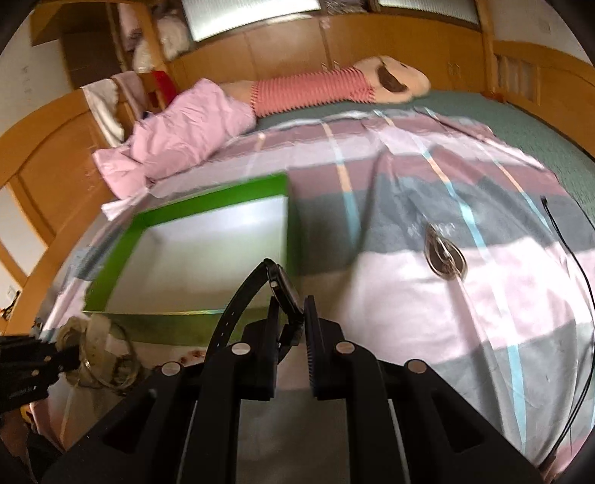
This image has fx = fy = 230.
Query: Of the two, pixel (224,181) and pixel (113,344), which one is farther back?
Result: pixel (224,181)
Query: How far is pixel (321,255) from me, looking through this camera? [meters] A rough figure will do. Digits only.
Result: 0.28
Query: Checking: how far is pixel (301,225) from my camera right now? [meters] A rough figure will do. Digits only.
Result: 0.33
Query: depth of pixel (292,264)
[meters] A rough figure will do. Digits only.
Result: 0.22
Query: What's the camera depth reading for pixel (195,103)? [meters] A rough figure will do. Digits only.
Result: 0.65
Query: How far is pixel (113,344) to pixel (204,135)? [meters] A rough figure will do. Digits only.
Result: 0.61
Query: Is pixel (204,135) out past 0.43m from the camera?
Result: yep
